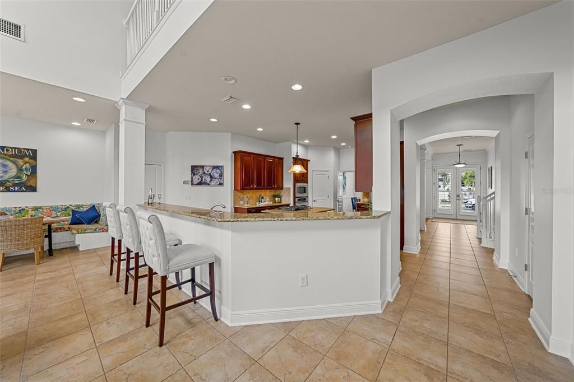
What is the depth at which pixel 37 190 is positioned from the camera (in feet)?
16.2

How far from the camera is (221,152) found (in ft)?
20.2

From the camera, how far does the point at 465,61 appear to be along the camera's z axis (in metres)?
2.18

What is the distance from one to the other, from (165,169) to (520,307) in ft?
22.4

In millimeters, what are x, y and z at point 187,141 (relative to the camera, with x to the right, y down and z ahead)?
(-2544, -1254, 6012)

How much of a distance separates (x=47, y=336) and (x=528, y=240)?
5.25 meters

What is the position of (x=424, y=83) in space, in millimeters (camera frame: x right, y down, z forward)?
(1407, -1108, 2414)

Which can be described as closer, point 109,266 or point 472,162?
point 109,266

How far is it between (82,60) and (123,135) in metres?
1.16

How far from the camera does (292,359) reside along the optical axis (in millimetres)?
1799

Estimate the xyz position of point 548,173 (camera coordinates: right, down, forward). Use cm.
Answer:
(215, -14, 193)

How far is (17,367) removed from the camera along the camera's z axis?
1.74 m

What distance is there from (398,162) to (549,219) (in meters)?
1.40

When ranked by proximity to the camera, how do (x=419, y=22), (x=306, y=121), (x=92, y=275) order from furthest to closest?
(x=306, y=121) → (x=92, y=275) → (x=419, y=22)

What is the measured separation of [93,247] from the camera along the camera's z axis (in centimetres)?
499

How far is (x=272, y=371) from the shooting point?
1691 millimetres

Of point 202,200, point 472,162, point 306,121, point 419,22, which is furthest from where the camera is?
point 472,162

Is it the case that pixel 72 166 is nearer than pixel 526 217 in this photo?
No

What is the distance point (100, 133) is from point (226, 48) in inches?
206

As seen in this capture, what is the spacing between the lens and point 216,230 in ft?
7.96

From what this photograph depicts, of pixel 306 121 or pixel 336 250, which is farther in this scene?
pixel 306 121

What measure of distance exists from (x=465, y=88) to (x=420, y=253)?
342 cm

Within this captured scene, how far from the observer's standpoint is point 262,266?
2.31 m
